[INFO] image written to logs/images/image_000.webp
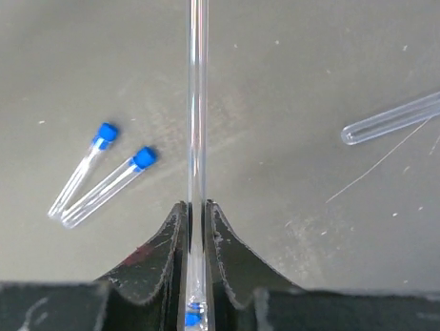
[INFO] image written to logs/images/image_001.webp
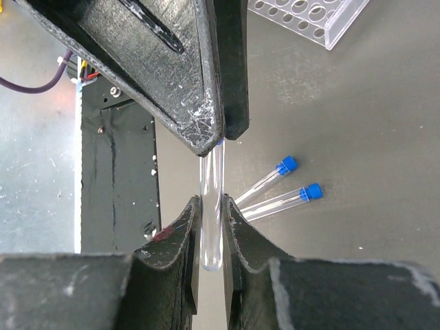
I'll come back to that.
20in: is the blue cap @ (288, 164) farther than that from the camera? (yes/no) no
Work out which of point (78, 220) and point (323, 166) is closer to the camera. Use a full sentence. Point (78, 220) and point (323, 166) differ in depth, and the closer of them is point (323, 166).
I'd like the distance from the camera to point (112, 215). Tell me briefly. The estimated depth of point (112, 215) from the camera is 13in.
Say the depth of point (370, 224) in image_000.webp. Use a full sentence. As far as I can tell, point (370, 224) in image_000.webp is 10in from the camera.
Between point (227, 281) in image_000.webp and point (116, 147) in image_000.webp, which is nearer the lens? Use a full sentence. Between point (116, 147) in image_000.webp and point (227, 281) in image_000.webp, the one closer to the camera is point (227, 281) in image_000.webp.
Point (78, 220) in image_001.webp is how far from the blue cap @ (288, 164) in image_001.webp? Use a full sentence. Measured point to point, the blue cap @ (288, 164) in image_001.webp and point (78, 220) in image_001.webp are 11in apart.
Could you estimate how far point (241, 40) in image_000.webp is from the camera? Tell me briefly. From the lens, point (241, 40) in image_000.webp is about 10in away.
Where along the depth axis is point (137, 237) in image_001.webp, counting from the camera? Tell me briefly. Point (137, 237) in image_001.webp is at a depth of 12in.
